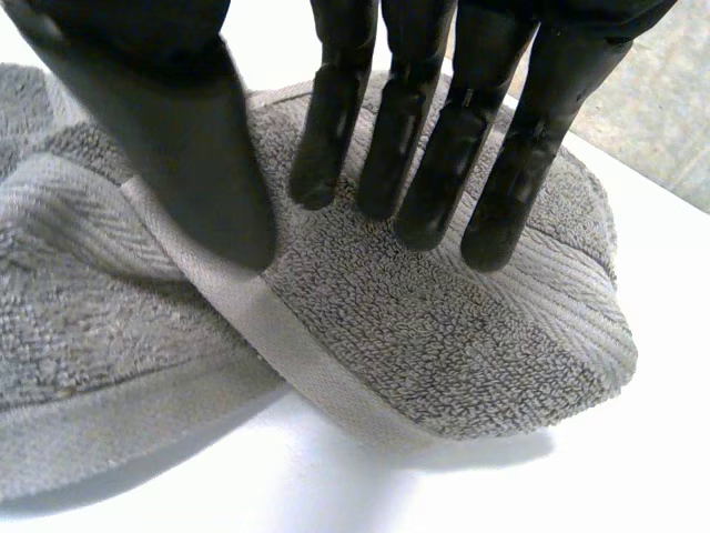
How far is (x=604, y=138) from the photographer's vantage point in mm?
680

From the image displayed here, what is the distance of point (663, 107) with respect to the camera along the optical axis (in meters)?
0.613

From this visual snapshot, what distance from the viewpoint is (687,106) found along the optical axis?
592 mm

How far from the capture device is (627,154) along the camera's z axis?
0.658m

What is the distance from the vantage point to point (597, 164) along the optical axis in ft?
2.018
